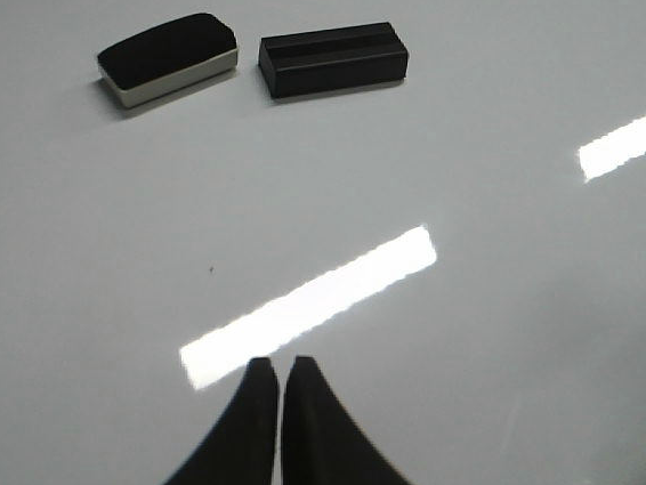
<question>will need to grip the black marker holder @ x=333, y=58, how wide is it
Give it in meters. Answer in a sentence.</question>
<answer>The breadth of the black marker holder @ x=333, y=58 is about 0.054 m.</answer>
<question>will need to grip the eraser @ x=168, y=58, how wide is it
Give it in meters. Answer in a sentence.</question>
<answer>The breadth of the eraser @ x=168, y=58 is about 0.059 m.</answer>
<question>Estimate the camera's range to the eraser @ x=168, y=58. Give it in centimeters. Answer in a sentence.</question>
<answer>The z-distance from the camera to the eraser @ x=168, y=58 is 47.4 cm.</answer>
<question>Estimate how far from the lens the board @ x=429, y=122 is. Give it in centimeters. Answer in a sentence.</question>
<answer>In this image, the depth of the board @ x=429, y=122 is roughly 47.8 cm.</answer>
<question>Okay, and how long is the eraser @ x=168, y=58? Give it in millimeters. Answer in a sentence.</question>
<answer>Based on the photo, the length of the eraser @ x=168, y=58 is estimated at 117 mm.</answer>
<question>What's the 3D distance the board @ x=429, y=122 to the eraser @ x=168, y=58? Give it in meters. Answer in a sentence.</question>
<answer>The distance of the board @ x=429, y=122 from the eraser @ x=168, y=58 is about 0.227 m.</answer>
